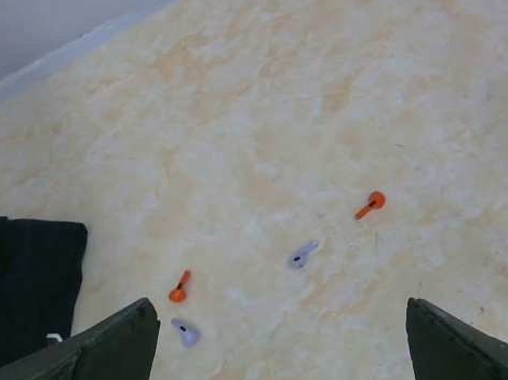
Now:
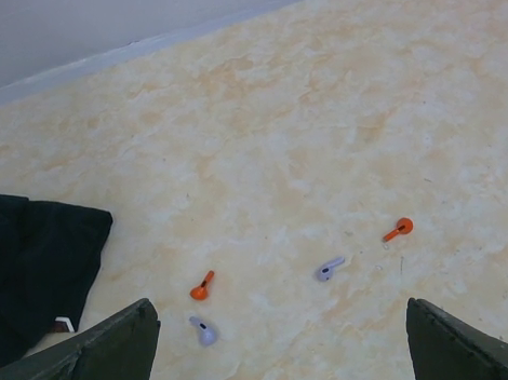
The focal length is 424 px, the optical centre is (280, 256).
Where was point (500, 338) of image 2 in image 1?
[482, 309]
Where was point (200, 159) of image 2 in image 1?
[165, 153]
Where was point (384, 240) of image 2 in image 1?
[356, 217]
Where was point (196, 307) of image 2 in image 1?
[176, 308]
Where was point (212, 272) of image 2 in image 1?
[188, 272]
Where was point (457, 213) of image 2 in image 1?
[432, 178]
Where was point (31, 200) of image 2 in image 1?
[10, 219]
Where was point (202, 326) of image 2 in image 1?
[182, 329]
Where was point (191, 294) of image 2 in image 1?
[170, 296]
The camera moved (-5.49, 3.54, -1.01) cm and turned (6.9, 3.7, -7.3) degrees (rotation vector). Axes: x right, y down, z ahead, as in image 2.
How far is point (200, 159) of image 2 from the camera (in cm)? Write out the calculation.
In image 1: (165, 153)
Lens distortion: small
With the camera's turn undone = (165, 153) rotated by (-6.9, -3.7, 7.3) degrees = (149, 189)
Disparity in x = 149 - 200 = -51 px
Pixels from centre = 149 - 280 = -131 px
Depth = (focal length × move right - pixels from centre × move ahead) / disparity = (424 × (-5.49) - (-131) × (-1.01)) / (-51) = (-2327.76 - 132.31) / (-51) = -2460.07 / (-51) = 48.2 cm
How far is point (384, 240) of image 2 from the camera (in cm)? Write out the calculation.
In image 1: (356, 217)
Lens distortion: small
With the camera's turn undone = (356, 217) rotated by (-6.9, -3.7, 7.3) degrees = (329, 276)
Disparity in x = 329 - 384 = -55 px
Pixels from centre = 329 - 280 = 49 px
Depth = (focal length × move right - pixels from centre × move ahead) / disparity = (424 × (-5.49) - 49 × (-1.01)) / (-55) = (-2327.76 - (-49.49)) / (-55) = -2278.27 / (-55) = 41.4 cm
